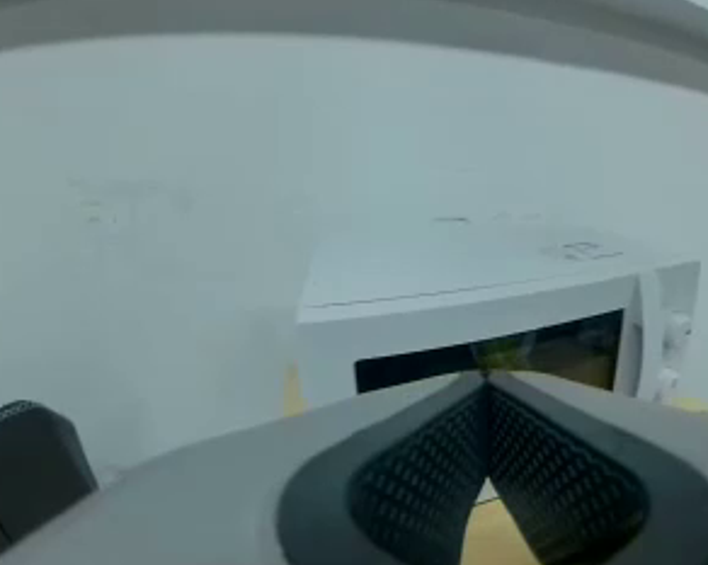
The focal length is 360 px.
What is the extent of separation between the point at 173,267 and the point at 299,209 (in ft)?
0.85

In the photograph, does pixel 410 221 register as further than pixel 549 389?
Yes

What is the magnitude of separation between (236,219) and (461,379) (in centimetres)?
63.2

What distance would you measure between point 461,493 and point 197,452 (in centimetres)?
7.2

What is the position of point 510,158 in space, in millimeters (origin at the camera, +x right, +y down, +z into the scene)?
(306, -245, 654)

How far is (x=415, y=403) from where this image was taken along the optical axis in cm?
9.9

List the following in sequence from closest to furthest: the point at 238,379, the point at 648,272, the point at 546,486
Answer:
the point at 546,486
the point at 648,272
the point at 238,379

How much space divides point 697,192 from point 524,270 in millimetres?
864

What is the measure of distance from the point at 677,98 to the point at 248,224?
106.9cm

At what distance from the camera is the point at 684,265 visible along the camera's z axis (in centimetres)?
29.3

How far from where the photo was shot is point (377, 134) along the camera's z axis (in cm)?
63.5

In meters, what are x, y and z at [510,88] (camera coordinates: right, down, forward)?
(0.296, -0.385, 0.610)

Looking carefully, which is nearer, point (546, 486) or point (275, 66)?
point (546, 486)

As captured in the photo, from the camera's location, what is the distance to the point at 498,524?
348 mm

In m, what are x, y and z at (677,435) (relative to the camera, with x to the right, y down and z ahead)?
(0.066, 0.038, 0.059)

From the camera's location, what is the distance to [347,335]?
0.946 feet

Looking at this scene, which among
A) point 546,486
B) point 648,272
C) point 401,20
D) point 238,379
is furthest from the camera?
point 238,379

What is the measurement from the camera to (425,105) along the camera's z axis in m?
0.62

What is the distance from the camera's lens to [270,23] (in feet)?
1.87

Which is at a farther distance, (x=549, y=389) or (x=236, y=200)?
(x=236, y=200)

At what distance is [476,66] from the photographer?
1.958 ft

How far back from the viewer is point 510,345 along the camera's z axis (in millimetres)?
305

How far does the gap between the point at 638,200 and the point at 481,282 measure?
703 mm
